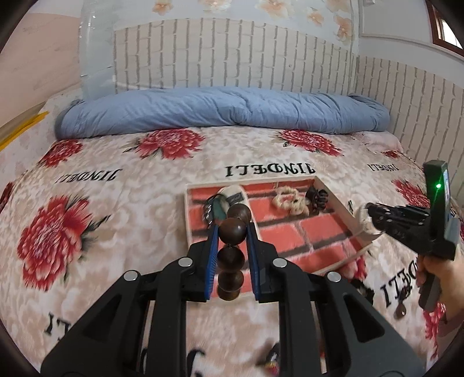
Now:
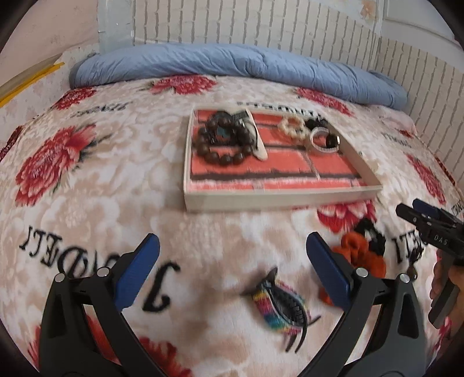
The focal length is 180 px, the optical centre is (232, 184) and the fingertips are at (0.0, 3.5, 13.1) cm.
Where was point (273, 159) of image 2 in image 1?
[268, 240]
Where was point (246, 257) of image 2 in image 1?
[256, 336]
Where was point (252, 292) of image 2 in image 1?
[263, 363]
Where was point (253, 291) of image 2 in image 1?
[264, 361]
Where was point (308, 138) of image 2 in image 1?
[300, 208]
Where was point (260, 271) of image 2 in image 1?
[267, 345]
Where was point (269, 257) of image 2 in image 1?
[273, 333]
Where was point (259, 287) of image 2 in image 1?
[268, 359]
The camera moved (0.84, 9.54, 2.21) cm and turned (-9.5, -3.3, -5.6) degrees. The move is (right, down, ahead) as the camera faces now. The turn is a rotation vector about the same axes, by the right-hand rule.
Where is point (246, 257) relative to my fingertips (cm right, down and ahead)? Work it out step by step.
Same point in image 1: (256, 336)
Lens distortion: too large to triangulate
Depth by eye ≈ 17.9 cm
Right of the camera ≈ 1.6 cm
Down from the camera ≈ 7.7 cm
From the fingertips = (right, down, depth) - fingertips = (1.6, 7.7, 17.9) - (0.0, 3.5, 13.1) = (1.6, 4.2, 4.8) cm
Would closing now pinch that exact spot? no
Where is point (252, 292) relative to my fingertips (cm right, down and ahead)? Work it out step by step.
Same point in image 1: (263, 363)
Lens distortion: too large to triangulate
Depth by eye ≈ 14.5 cm
Right of the camera ≈ 1.9 cm
Down from the camera ≈ 10.1 cm
From the fingertips = (right, down, depth) - fingertips = (1.9, 10.1, 14.5) - (0.0, 3.5, 13.1) = (1.9, 6.6, 1.4) cm
Would closing now pinch that exact spot? no
